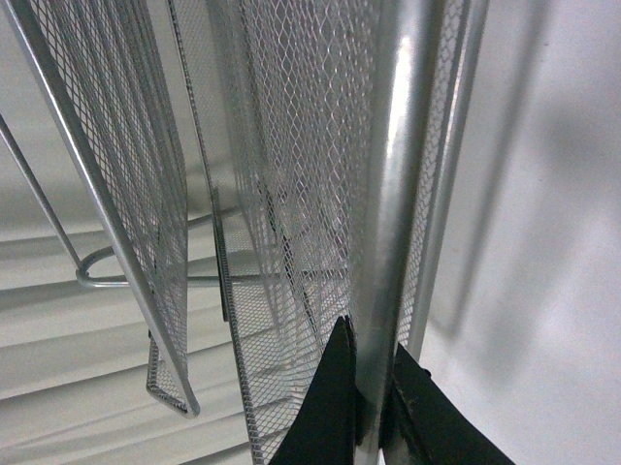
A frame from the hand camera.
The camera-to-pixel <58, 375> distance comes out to 497 millimetres.
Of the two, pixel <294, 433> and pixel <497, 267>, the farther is pixel <497, 267>.
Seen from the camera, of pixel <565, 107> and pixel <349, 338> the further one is pixel <565, 107>.
